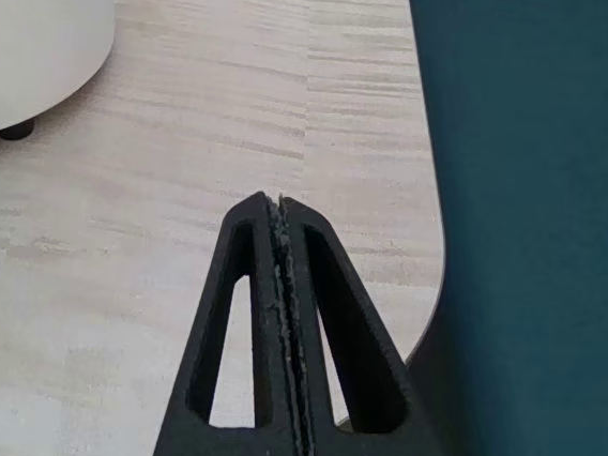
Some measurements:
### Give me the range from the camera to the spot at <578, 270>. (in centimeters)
Looks like 69.5cm.

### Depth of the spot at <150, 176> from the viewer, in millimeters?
Estimated at 330mm.

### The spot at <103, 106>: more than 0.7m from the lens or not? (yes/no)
No

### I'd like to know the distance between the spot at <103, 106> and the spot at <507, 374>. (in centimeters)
It comes to 41.0cm.

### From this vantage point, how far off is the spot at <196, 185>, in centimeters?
Somewhere near 33.1cm.

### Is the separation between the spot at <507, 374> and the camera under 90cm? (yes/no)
Yes

